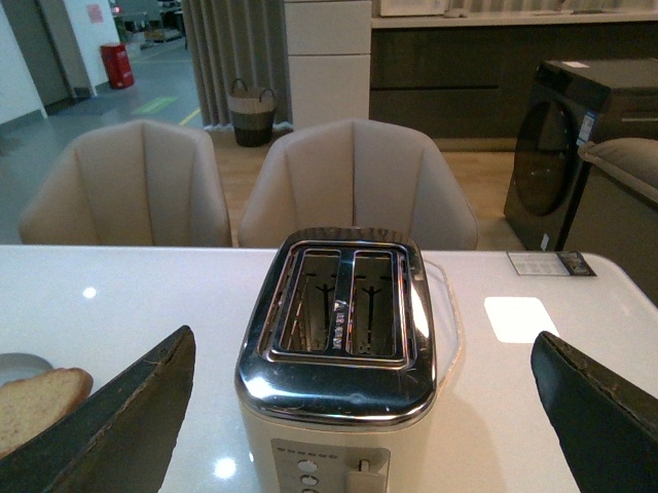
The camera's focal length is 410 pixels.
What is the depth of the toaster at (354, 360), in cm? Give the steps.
Physical size ~ 14.7 cm
Endpoints: (239, 360), (435, 360)
Size in the image = 435 - 239 = 196 px
Distance from the camera = focal length * physical size / size in the image = 410 * 14.7 / 196 = 30.8 cm
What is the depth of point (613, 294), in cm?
66.2
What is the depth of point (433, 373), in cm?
29.5
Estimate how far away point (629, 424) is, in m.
0.07
